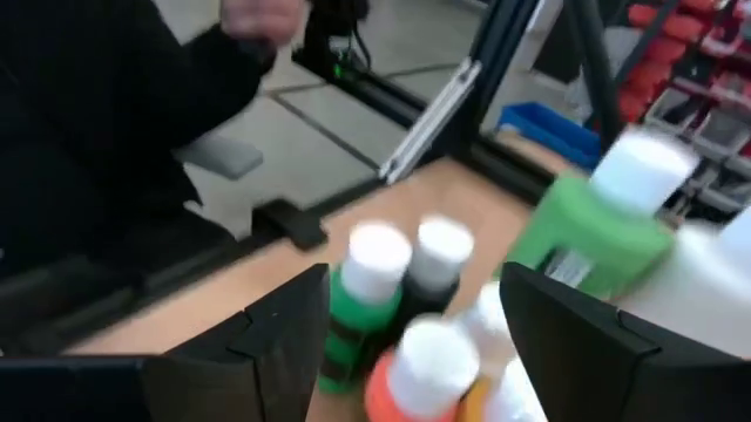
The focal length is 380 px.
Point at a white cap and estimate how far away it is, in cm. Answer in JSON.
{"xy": [379, 253], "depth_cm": 15.5}
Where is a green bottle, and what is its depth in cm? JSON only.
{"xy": [593, 240], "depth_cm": 14.7}
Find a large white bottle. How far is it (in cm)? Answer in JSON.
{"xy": [692, 298], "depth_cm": 14.5}
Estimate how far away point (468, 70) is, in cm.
39.3
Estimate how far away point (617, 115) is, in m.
0.336
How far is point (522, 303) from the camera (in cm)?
9.2
